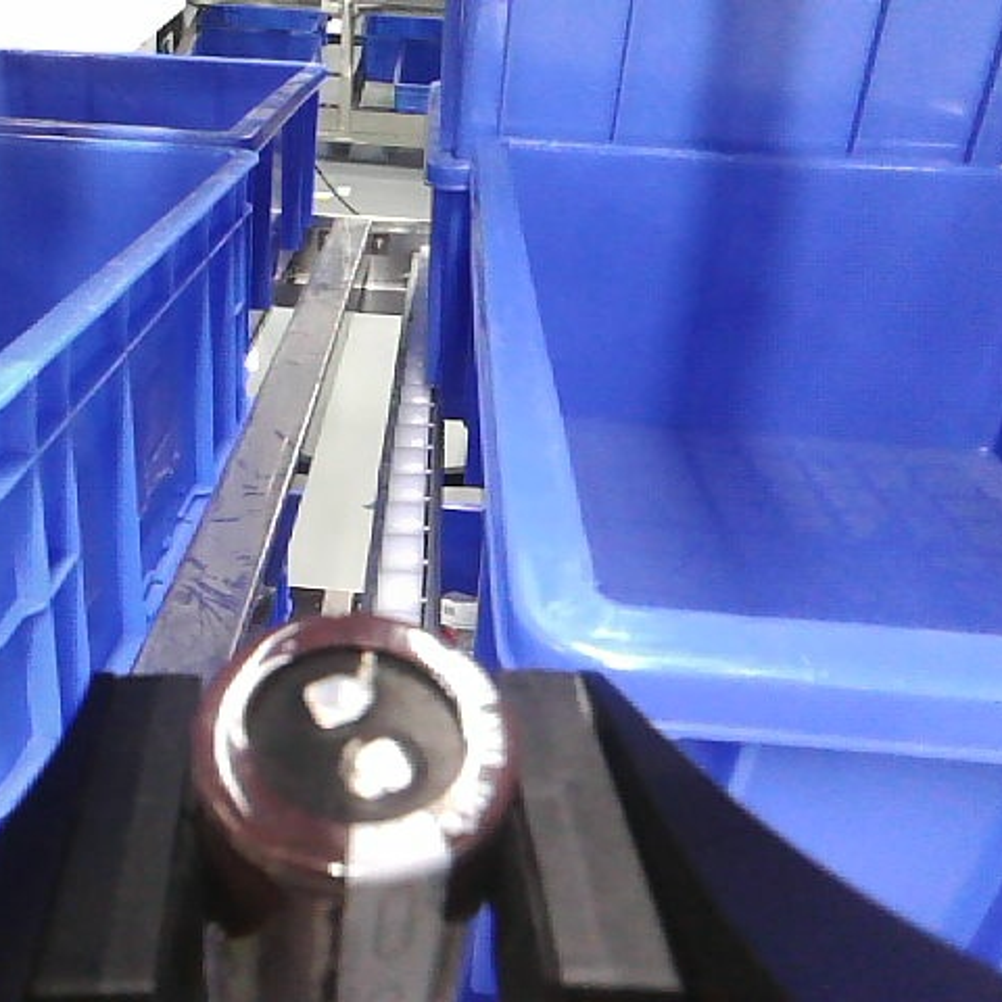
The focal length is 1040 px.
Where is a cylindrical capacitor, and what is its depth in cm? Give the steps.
Position in the image: (351, 752)
Edges: (203, 808), (504, 808)
Size in pixels = 504 − 203 = 301 px
Physical size ≈ 2.5 cm
Depth = focal length × physical size / size in pixels = 1040 × 2.5 / 301 = 8.6 cm
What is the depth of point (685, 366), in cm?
63.5
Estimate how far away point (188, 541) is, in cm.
49.0
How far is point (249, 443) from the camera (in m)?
0.581
